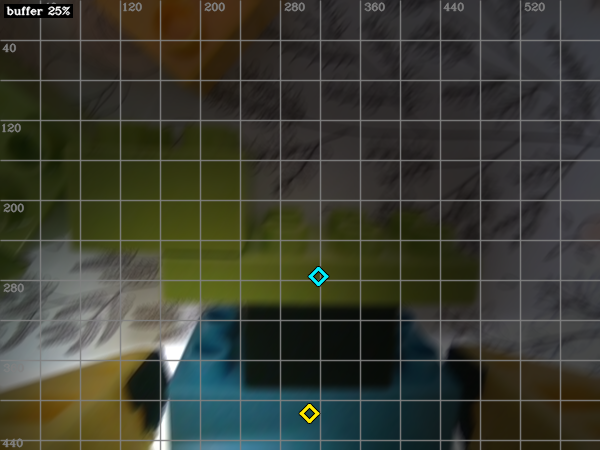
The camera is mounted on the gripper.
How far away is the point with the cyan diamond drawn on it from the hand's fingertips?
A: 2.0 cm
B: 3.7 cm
B
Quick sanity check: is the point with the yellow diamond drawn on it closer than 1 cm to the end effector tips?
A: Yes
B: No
B
